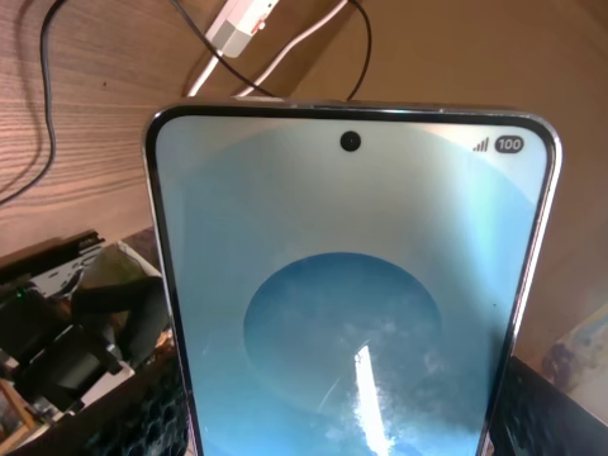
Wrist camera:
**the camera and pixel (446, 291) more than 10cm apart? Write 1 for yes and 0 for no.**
0

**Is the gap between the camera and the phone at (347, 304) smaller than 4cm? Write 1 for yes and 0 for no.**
0

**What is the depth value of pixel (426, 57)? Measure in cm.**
The depth is 75.9cm.

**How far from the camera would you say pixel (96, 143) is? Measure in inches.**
Pixel (96, 143) sits about 17.4in away.

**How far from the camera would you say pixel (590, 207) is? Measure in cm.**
It's 74.5cm away.

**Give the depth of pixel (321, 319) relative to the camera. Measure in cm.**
That's 8.2cm.

